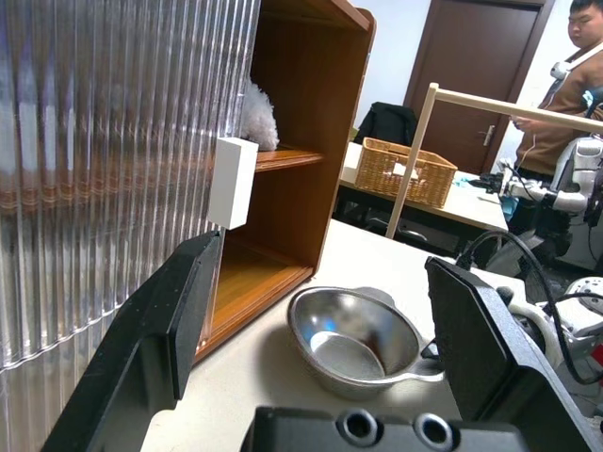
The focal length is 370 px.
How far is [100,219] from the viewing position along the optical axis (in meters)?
0.181

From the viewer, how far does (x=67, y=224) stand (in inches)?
6.52

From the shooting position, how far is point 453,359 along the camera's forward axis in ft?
0.303

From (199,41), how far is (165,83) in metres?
0.032

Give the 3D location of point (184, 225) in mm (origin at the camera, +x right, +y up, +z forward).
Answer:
(-75, 1, 237)

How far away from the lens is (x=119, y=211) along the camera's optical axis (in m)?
0.189

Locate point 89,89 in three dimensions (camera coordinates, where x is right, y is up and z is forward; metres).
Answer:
(-0.089, 0.058, 0.155)

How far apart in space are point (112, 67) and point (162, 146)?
4.9 cm

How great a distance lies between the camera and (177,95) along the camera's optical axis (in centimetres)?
19.8

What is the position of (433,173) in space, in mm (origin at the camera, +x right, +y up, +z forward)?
(374, 151, 1045)

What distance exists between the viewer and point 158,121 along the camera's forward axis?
0.192 metres

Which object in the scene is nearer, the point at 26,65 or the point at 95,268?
the point at 26,65

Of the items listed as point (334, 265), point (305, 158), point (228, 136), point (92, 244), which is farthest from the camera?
point (334, 265)

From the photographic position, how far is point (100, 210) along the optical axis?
17.9 cm

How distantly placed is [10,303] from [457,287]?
17.5 cm

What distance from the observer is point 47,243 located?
161mm

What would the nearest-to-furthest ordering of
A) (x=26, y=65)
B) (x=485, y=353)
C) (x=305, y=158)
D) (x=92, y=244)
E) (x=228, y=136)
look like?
(x=485, y=353), (x=26, y=65), (x=92, y=244), (x=228, y=136), (x=305, y=158)

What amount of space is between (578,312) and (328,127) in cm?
32.5

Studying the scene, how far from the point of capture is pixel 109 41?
155mm

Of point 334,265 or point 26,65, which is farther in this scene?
point 334,265

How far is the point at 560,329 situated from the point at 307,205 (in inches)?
11.50

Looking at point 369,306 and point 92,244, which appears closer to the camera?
point 92,244

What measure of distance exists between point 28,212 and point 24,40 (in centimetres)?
6.5
